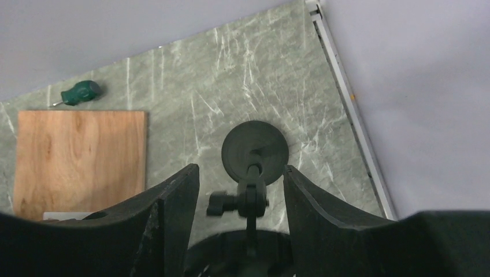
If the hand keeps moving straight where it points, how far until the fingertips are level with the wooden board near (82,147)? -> 6.9 in.
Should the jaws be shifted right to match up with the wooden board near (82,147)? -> No.
